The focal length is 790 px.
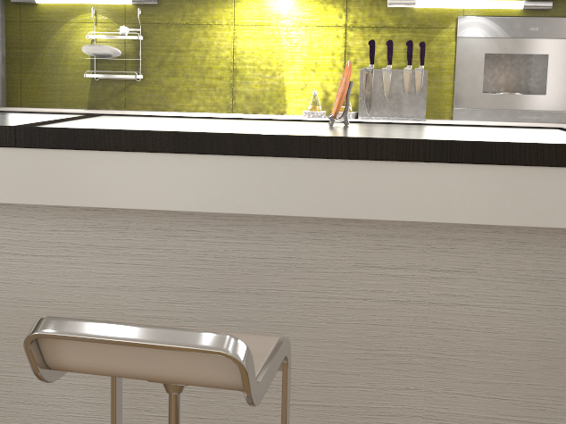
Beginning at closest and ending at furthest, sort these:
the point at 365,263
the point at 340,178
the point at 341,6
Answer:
the point at 340,178, the point at 365,263, the point at 341,6

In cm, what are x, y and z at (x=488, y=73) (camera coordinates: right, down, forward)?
(93, -62, 356)

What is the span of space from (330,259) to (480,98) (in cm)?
176

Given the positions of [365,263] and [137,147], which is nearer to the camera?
[137,147]

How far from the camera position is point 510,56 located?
3.54 m

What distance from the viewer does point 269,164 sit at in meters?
1.90

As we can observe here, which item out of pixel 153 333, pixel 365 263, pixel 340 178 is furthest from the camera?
pixel 365 263

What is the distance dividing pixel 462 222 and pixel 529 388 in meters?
0.56

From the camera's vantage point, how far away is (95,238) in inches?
86.2

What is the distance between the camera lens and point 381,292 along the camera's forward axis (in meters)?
2.14

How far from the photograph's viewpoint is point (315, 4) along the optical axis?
359 centimetres

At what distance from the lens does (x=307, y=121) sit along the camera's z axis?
249cm

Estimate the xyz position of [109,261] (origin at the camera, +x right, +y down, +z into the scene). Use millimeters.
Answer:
(-482, 136, 2196)

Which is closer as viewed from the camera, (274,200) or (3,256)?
(274,200)

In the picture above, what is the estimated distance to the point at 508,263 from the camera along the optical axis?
2.09 meters

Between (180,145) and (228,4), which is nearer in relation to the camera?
(180,145)

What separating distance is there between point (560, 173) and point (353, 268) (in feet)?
1.93

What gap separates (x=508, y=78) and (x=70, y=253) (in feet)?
7.27

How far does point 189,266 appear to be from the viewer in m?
2.18

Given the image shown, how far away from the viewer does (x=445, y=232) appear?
6.87 ft

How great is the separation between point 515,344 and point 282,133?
830 millimetres

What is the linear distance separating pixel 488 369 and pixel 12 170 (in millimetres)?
1343

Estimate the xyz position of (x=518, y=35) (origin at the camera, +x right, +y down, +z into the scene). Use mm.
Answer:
(1047, -787, 3516)
